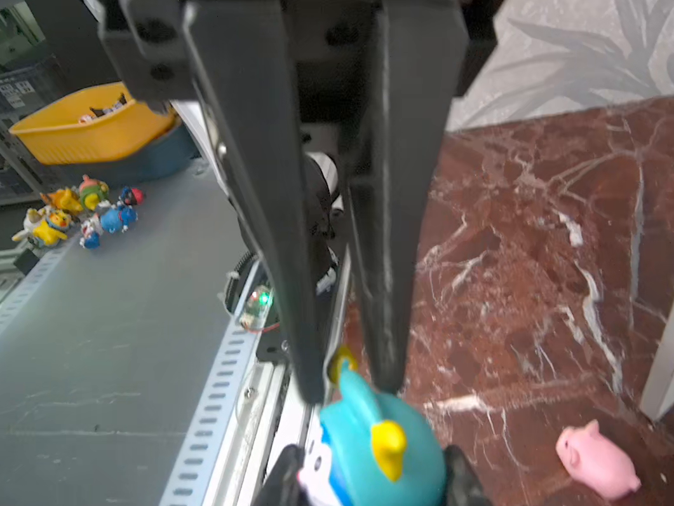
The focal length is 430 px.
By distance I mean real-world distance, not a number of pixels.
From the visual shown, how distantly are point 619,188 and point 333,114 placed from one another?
0.45m

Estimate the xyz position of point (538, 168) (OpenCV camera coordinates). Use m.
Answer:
(0.249, -0.098, 0.506)

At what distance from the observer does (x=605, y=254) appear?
0.40 metres

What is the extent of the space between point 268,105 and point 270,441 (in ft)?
1.16

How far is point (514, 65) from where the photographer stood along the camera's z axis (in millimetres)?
598

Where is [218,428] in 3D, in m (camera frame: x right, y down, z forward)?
(-0.103, 0.144, 0.403)

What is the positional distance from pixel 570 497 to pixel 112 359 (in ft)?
1.51

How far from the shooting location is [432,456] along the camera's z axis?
0.267 feet

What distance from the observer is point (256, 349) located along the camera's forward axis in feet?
1.48

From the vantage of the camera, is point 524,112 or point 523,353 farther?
point 524,112

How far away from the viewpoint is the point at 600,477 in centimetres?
27.3

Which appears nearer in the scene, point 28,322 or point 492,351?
point 492,351

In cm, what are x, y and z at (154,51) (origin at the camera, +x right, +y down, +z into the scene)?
(-4.0, -4.2, 9.6)

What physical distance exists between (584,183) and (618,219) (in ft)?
0.20

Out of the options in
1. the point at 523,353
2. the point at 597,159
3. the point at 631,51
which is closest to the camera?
the point at 523,353

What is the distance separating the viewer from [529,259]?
1.388ft

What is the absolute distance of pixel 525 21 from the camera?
1.820ft

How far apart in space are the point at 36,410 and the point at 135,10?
0.53 metres

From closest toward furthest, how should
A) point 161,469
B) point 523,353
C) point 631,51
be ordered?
point 523,353, point 161,469, point 631,51

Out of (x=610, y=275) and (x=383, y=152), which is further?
(x=610, y=275)

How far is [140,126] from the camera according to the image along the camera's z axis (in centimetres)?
68.1

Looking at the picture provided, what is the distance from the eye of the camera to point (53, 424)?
1.531 ft

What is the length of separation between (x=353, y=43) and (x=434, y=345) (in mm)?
334
